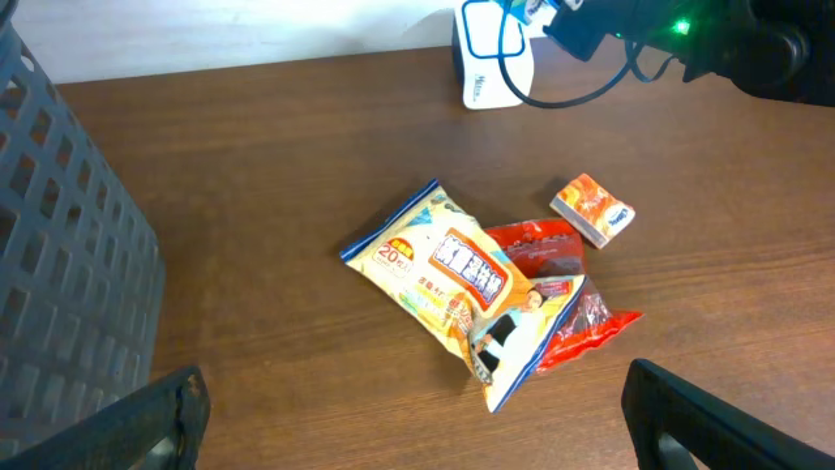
Prompt: The packet located at (431, 259) left of the gripper?
A) No
B) Yes
Response: A

Prompt: how far forward along the tool axis is the packet located at (431, 259) relative to the finger tips
A) 15.1 cm
B) 53.1 cm
C) 28.3 cm
D) 99.8 cm
Response: C

